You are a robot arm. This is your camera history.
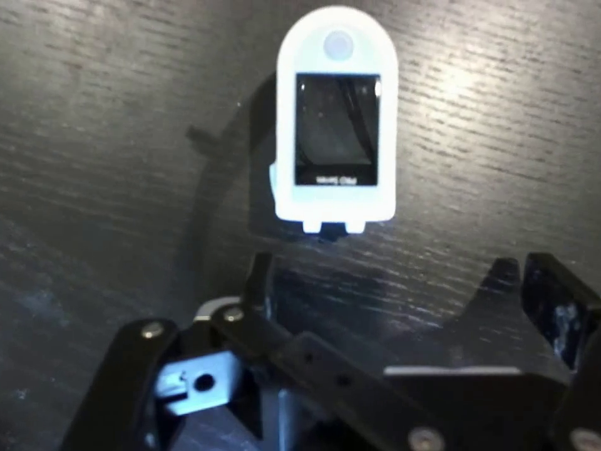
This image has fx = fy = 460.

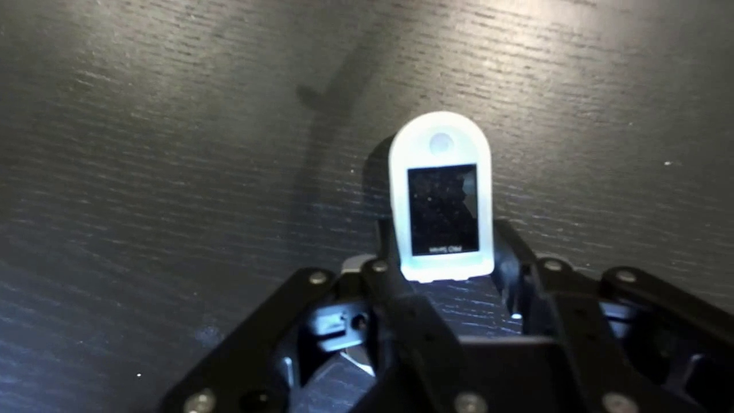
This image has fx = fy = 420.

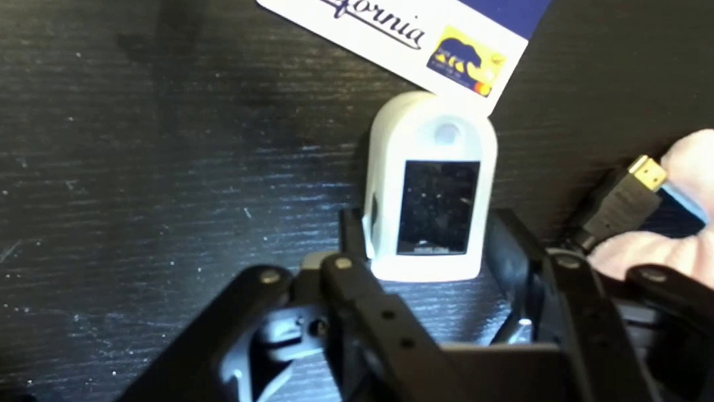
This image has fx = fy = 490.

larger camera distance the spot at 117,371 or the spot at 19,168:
The spot at 117,371.
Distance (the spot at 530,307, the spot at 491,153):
4.8 cm.
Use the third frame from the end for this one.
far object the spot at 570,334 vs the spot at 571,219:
The spot at 571,219.
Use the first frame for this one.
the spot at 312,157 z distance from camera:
12.9 cm.
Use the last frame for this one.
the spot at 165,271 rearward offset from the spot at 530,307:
3.8 cm.
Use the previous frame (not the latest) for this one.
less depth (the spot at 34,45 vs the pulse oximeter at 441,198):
The pulse oximeter at 441,198.
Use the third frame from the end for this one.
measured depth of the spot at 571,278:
13.6 cm.
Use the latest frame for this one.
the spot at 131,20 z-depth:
15.0 cm.
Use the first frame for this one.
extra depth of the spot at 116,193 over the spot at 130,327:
5.6 cm.
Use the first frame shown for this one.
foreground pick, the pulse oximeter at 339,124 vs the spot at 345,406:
The spot at 345,406.
